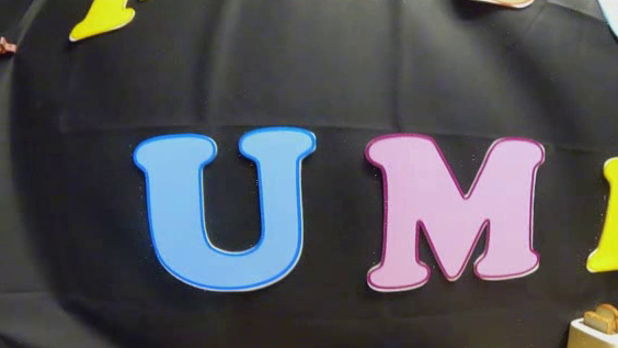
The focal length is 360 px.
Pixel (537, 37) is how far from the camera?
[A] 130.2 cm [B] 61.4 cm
B
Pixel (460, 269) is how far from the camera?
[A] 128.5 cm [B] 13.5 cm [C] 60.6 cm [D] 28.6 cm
C
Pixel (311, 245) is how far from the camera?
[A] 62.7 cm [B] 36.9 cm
A
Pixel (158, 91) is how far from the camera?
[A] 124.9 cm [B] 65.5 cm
B
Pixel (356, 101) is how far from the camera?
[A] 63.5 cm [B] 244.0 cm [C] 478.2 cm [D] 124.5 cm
A
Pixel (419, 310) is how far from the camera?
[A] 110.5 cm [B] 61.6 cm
B
